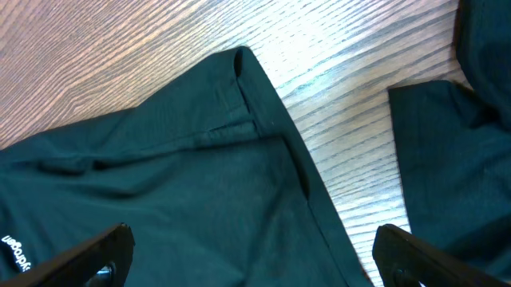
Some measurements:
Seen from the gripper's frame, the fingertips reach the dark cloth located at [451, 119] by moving 144 mm right, 9 mm up and 106 mm forward.
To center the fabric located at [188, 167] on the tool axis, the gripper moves 66 mm left and 59 mm down.
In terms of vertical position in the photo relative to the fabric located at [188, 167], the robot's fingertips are further down.
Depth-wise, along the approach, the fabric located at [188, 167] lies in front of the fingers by 155 mm.
